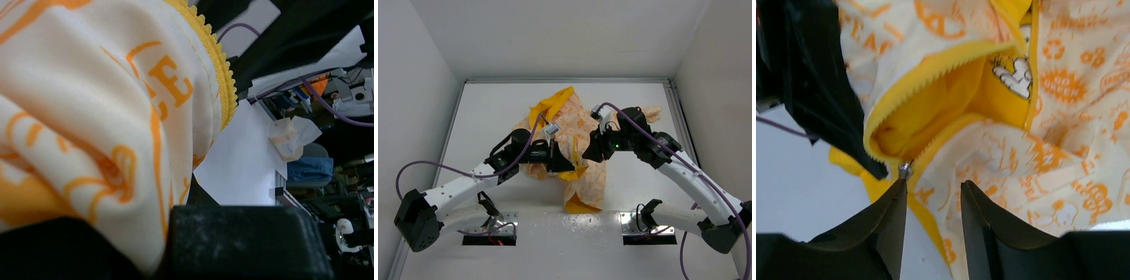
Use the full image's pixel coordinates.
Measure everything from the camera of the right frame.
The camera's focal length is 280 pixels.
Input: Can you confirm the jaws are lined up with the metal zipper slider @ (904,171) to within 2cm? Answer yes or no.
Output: No
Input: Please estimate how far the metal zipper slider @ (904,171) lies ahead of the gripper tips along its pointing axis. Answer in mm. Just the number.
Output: 28
